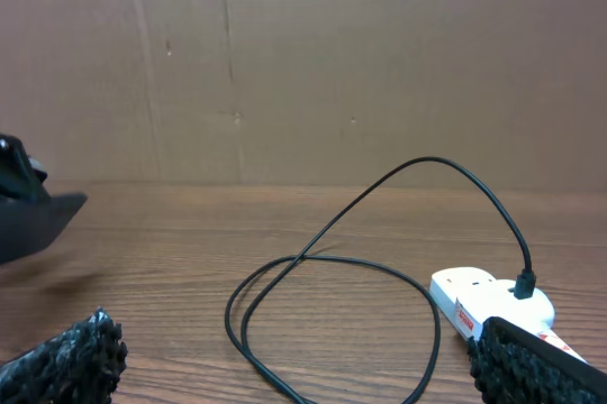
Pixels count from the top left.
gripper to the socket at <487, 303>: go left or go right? The socket at <487, 303>? right.
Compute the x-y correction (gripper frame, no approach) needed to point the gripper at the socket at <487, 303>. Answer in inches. The gripper should go 5.7 inches to the right and 4.8 inches down.
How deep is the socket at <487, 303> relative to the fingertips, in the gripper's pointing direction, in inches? Roughly 6.2 inches ahead of the tips.
